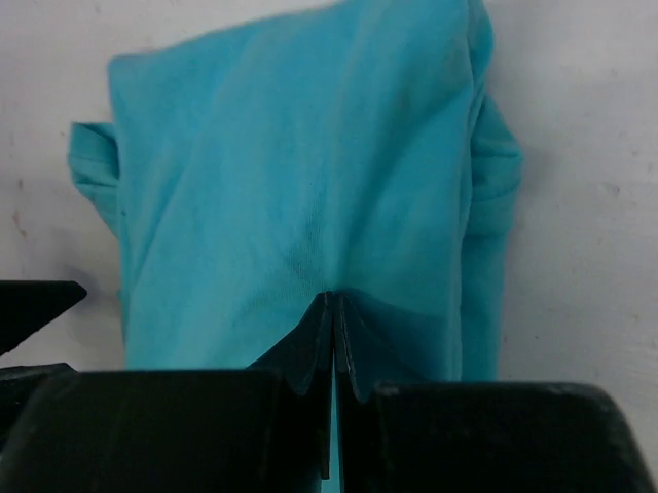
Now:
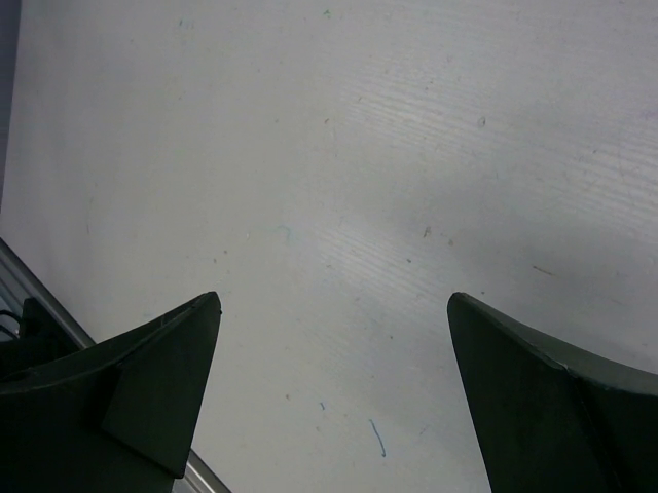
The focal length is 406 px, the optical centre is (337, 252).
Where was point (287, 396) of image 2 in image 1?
out of view
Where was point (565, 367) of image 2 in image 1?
on the gripper
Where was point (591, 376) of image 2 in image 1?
on the gripper
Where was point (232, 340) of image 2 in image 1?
out of view
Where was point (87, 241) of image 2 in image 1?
out of view
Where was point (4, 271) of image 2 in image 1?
out of view
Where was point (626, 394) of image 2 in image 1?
on the gripper
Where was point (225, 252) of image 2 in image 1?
out of view
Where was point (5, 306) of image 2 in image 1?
out of view
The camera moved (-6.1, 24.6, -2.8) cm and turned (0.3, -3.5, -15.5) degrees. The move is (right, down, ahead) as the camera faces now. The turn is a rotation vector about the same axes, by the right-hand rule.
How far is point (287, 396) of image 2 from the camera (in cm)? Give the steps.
Same point in image 1: out of view, so can't triangulate
Estimated depth ≈ 29.9 cm
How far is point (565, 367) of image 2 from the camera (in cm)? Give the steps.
Same point in image 1: it moves with the camera, so can't triangulate
Estimated depth ≈ 8.3 cm
